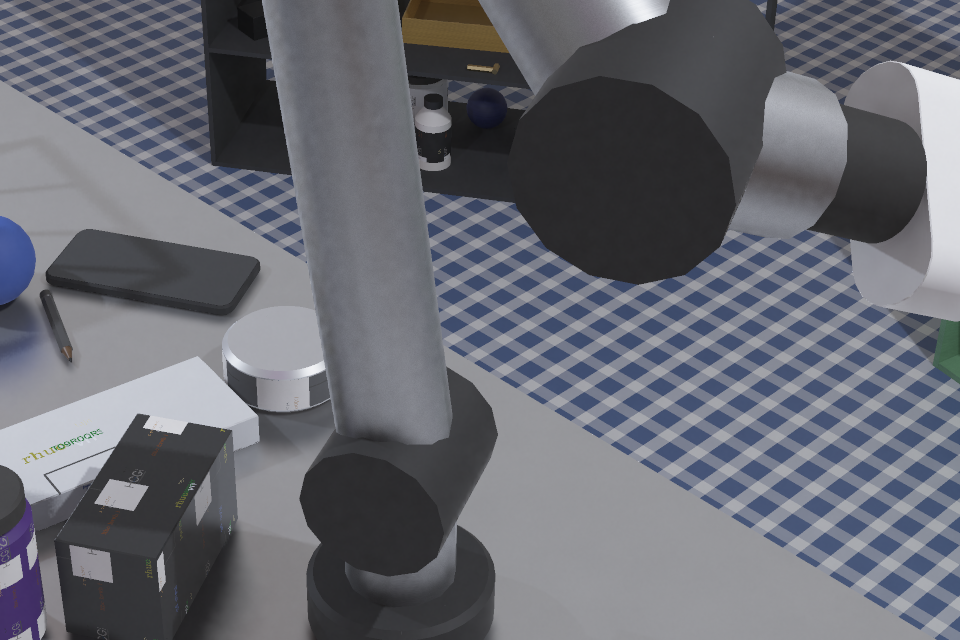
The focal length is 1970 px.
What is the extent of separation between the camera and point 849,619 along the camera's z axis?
118.0 centimetres

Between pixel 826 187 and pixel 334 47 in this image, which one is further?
pixel 334 47

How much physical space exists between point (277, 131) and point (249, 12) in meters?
0.249

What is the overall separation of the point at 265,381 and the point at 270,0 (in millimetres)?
425

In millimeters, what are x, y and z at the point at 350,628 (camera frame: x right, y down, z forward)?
(-74, 176, 1119)

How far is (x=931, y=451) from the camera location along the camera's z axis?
2570mm

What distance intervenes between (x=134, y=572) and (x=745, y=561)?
376 mm

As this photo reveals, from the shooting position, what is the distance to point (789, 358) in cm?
273.3

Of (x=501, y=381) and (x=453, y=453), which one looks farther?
(x=501, y=381)

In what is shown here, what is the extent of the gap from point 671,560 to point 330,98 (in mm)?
417

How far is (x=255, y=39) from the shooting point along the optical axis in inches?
119.27

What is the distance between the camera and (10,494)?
1091 mm

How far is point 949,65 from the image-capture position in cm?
346.7

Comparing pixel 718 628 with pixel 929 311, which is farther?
pixel 718 628

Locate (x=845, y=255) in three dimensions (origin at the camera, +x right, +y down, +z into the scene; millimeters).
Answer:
(549, -97, 2953)

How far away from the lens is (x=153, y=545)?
111.2 centimetres

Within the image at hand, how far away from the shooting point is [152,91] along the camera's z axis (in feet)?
10.908
